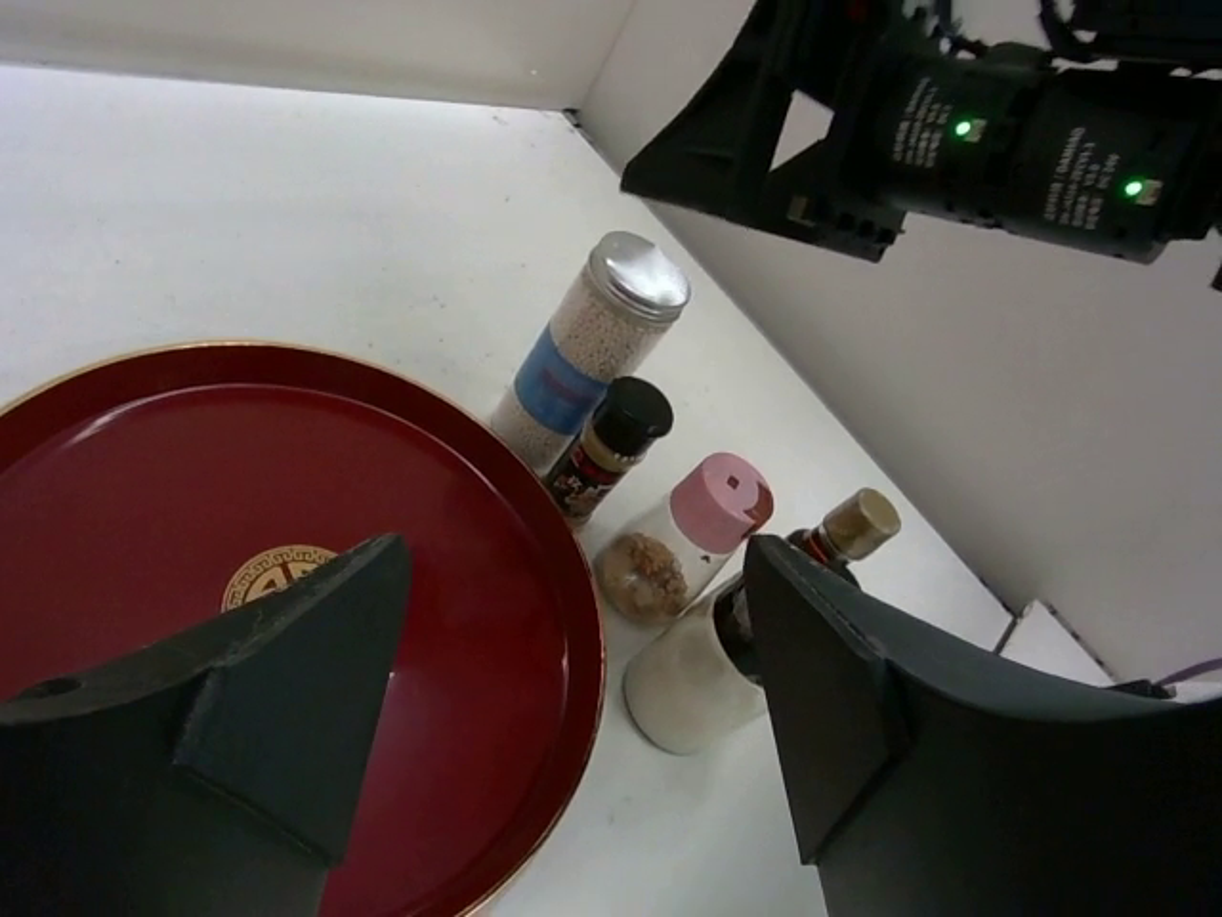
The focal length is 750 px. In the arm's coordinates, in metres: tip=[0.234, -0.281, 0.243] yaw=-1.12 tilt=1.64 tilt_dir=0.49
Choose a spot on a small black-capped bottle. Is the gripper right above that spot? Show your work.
Small black-capped bottle: at (608, 446)
Spot straight below the gripper: (312, 860)
Offset right in the picture ≈ 0.088 m
Offset up in the picture ≈ 0.201 m
Picture right, in the arm's axes = (cos(yaw), sin(yaw)) = (cos(-1.12), sin(-1.12)) = (0.436, -0.900)
Picture up, in the arm's axes = (-sin(yaw), cos(yaw)) = (0.900, 0.436)
Move = offset right × picture right + offset up × picture up = 0.088 × (0.436, -0.900) + 0.201 × (0.900, 0.436) = (0.219, 0.008) m
New position = tip + move = (0.234, -0.281) + (0.219, 0.008) = (0.453, -0.273) m
Length of the move = √(0.219² + 0.008²) = 0.219 m
Lined up (within 0.02 m)? 0.219 ≥ 0.02, so no
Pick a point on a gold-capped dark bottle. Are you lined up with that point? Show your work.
Gold-capped dark bottle: at (841, 533)
Spot straight below the gripper: (312, 860)
Offset right in the picture ≈ 0.194 m
Offset up in the picture ≈ 0.143 m
Picture right, in the arm's axes = (cos(yaw), sin(yaw)) = (cos(-1.12), sin(-1.12)) = (0.436, -0.900)
Picture up, in the arm's axes = (-sin(yaw), cos(yaw)) = (0.900, 0.436)
Move = offset right × picture right + offset up × picture up = 0.194 × (0.436, -0.900) + 0.143 × (0.900, 0.436) = (0.213, -0.112) m
New position = tip + move = (0.234, -0.281) + (0.213, -0.112) = (0.447, -0.393) m
Length of the move = √(0.213² + (-0.112)²) = 0.241 m
Lined up (within 0.02 m)? 0.241 ≥ 0.02, so no
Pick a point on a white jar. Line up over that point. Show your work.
White jar: at (688, 690)
Spot straight below the gripper: (312, 860)
Offset right in the picture ≈ 0.152 m
Offset up in the picture ≈ 0.087 m
Picture right, in the arm's axes = (cos(yaw), sin(yaw)) = (cos(-1.12), sin(-1.12)) = (0.436, -0.900)
Picture up, in the arm's axes = (-sin(yaw), cos(yaw)) = (0.900, 0.436)
Move = offset right × picture right + offset up × picture up = 0.152 × (0.436, -0.900) + 0.087 × (0.900, 0.436) = (0.145, -0.099) m
New position = tip + move = (0.234, -0.281) + (0.145, -0.099) = (0.379, -0.380) m
Length of the move = √(0.145² + (-0.099)²) = 0.176 m
Lined up before moving (within 0.02 m)? 0.176 ≥ 0.02, so no
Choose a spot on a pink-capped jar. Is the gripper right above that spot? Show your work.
Pink-capped jar: at (688, 537)
Spot straight below the gripper: (312, 860)
Offset right in the picture ≈ 0.142 m
Offset up in the picture ≈ 0.162 m
Picture right, in the arm's axes = (cos(yaw), sin(yaw)) = (cos(-1.12), sin(-1.12)) = (0.436, -0.900)
Picture up, in the arm's axes = (-sin(yaw), cos(yaw)) = (0.900, 0.436)
Move = offset right × picture right + offset up × picture up = 0.142 × (0.436, -0.900) + 0.162 × (0.900, 0.436) = (0.208, -0.057) m
New position = tip + move = (0.234, -0.281) + (0.208, -0.057) = (0.442, -0.338) m
Length of the move = √(0.208² + (-0.057)²) = 0.216 m
Lined up (within 0.02 m)? 0.216 ≥ 0.02, so no
